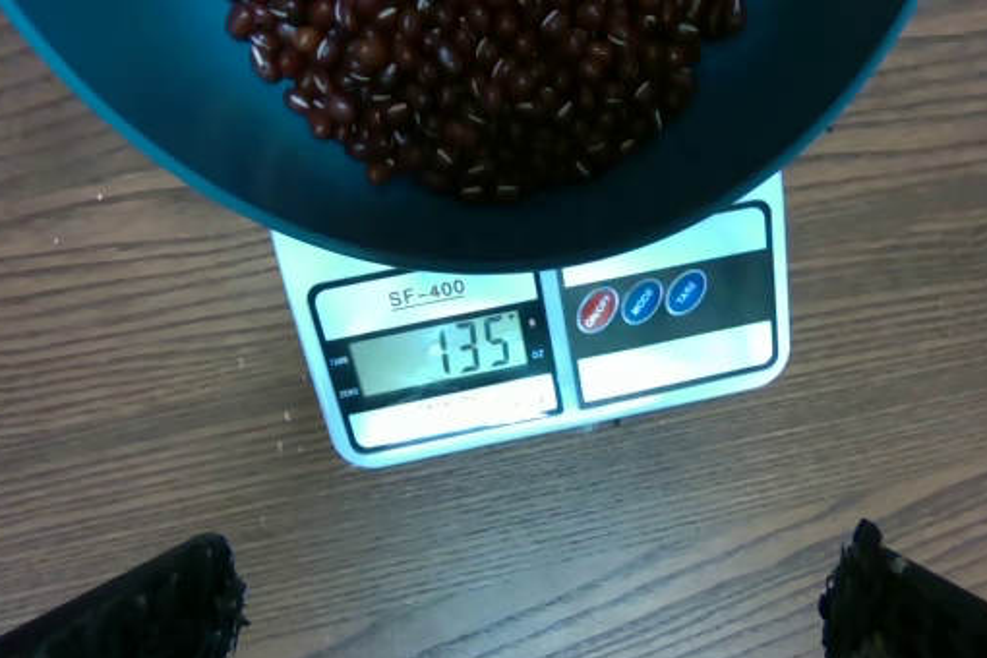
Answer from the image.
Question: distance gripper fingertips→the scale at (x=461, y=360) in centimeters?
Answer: approx 11 centimetres

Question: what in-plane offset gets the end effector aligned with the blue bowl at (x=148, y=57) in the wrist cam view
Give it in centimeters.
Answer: About 7 centimetres left and 7 centimetres up.

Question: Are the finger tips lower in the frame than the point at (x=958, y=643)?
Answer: No.

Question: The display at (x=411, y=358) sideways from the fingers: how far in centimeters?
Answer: Best guess: 4 centimetres left.

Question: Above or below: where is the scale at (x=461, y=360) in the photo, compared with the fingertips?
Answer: In the photo, the scale at (x=461, y=360) is above the fingertips.

